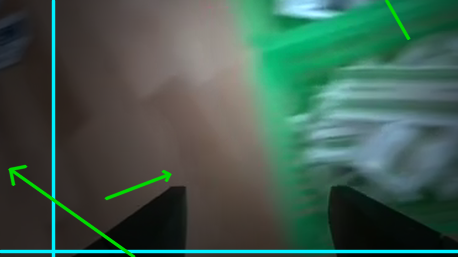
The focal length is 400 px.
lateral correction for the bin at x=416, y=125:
Right by 8.5 cm
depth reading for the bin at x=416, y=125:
19.7 cm
